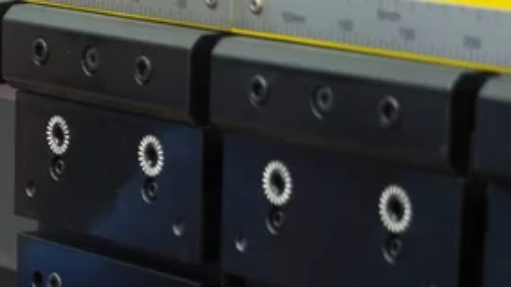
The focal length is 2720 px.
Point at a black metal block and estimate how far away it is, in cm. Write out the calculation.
Pixel: (343, 100)
Endpoints: (212, 78), (472, 121)
Size in pixels = √((472 - 212)² + (121 - 78)²) = 264 px
Actual size ≈ 19.5 cm
Depth = focal length × actual size / size in pixels = 2720 × 19.5 / 264 = 200.9 cm
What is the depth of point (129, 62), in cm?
219.5
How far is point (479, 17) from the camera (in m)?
1.933
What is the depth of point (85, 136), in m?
2.292
